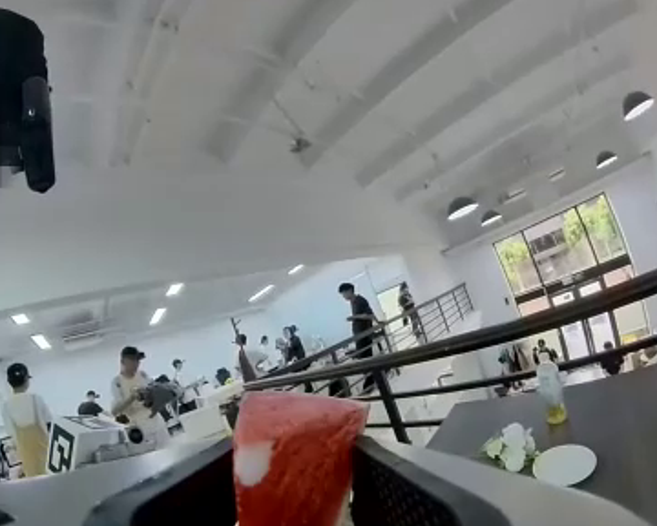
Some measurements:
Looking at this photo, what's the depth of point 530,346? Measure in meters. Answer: It's 6.22 meters away.
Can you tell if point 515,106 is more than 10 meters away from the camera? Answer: No.
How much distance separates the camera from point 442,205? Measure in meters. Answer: That's 6.94 meters.
